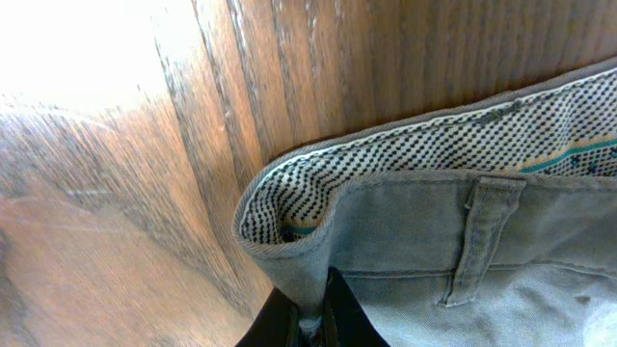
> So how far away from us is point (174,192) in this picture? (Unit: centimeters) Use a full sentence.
Point (174,192) sits 7.8 centimeters from the camera.
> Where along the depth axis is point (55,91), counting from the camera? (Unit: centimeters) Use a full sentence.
The estimated depth of point (55,91) from the camera is 6.2 centimeters.
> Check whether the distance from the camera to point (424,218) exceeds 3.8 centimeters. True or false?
true
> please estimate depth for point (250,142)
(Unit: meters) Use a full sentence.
Point (250,142) lies at roughly 0.072 meters from the camera.
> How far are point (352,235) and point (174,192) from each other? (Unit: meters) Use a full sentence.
From point (352,235) to point (174,192) it is 0.047 meters.
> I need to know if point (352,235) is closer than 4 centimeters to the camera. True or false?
false
